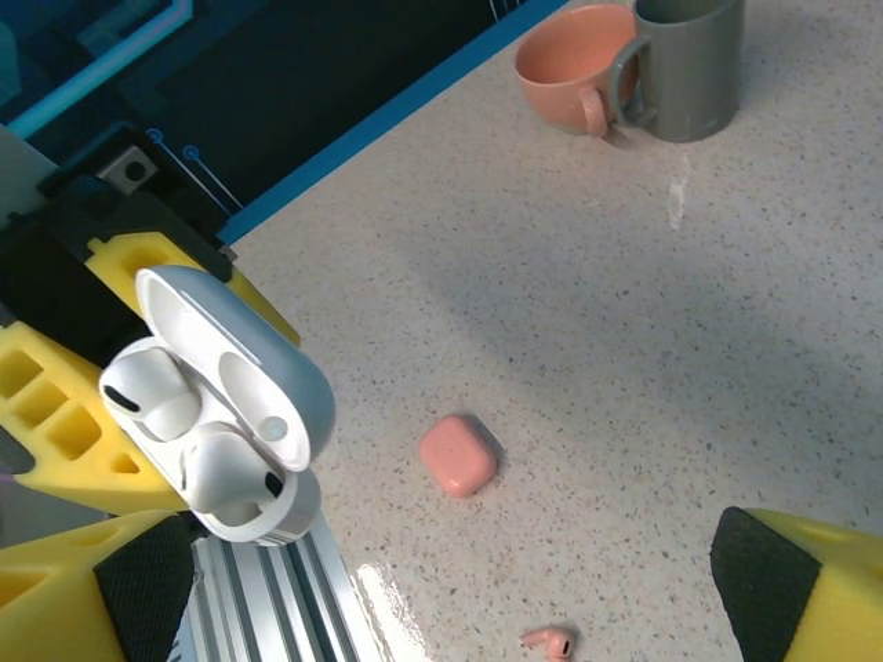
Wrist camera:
With the gripper at the image centre, which of its sides is more likely to bump the white earbud seen at column 142, row 386, right or left?
left
If one sentence says the white earbud seen at column 142, row 386 is not left of centre and another says the white earbud seen at column 142, row 386 is not right of centre, which sentence is wrong, the first or the second?
the first
